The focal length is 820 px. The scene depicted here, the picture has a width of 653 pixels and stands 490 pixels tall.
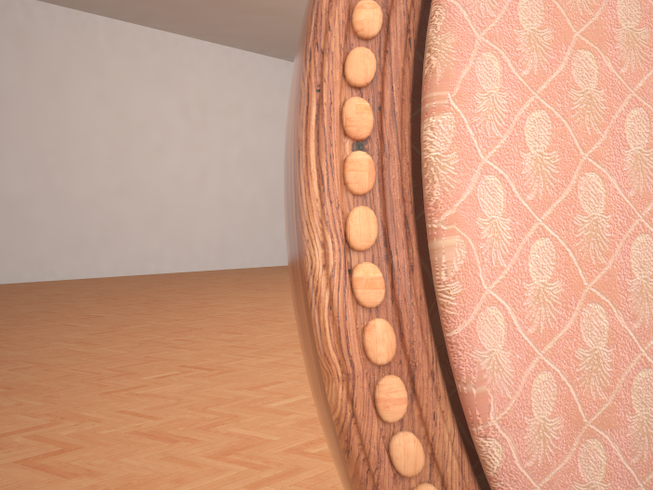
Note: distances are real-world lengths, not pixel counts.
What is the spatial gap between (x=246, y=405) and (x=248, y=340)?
1.96 meters

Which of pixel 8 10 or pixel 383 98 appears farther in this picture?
pixel 8 10

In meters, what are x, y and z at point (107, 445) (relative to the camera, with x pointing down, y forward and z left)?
(0.67, 2.77, 0.74)

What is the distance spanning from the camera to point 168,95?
1353 centimetres

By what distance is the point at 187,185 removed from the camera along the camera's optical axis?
13882mm

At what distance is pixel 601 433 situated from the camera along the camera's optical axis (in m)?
0.21

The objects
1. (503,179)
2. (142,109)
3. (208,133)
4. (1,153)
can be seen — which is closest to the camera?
(503,179)

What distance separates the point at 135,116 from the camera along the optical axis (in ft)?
42.5

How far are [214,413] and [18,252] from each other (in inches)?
352

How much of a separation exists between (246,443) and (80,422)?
0.72m

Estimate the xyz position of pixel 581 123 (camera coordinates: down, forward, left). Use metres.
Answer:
(-0.03, 0.21, -0.06)

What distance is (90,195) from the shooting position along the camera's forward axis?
12281 millimetres

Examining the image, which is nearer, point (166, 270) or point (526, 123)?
point (526, 123)

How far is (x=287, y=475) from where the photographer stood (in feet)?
7.99

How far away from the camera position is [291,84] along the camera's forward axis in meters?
0.24

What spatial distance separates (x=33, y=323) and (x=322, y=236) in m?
6.64

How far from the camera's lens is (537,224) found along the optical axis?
0.21 metres

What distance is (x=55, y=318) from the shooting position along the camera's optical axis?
6735mm

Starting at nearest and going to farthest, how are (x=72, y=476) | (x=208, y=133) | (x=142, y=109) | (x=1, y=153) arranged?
1. (x=72, y=476)
2. (x=1, y=153)
3. (x=142, y=109)
4. (x=208, y=133)

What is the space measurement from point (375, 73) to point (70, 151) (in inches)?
489

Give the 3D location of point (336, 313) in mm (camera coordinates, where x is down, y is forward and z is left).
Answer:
(17, 205, -2)

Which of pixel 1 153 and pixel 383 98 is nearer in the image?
pixel 383 98

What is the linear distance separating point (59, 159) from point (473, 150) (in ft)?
40.5
